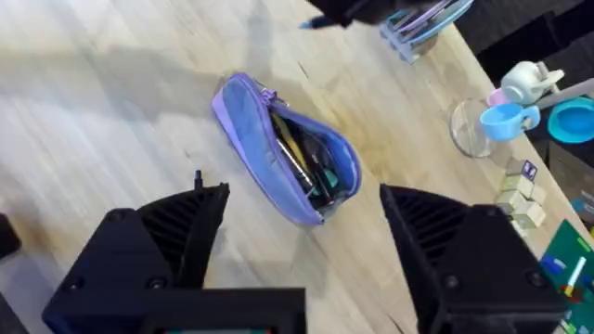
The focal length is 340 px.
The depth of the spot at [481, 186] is 0.579 meters.
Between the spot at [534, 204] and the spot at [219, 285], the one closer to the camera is the spot at [219, 285].
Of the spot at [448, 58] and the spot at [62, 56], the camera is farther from the spot at [448, 58].
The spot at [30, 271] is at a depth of 0.371 meters.
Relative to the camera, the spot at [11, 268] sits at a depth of 0.367 meters.
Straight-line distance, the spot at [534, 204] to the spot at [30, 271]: 0.681 meters.
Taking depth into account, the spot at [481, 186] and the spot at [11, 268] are 0.659 meters apart.
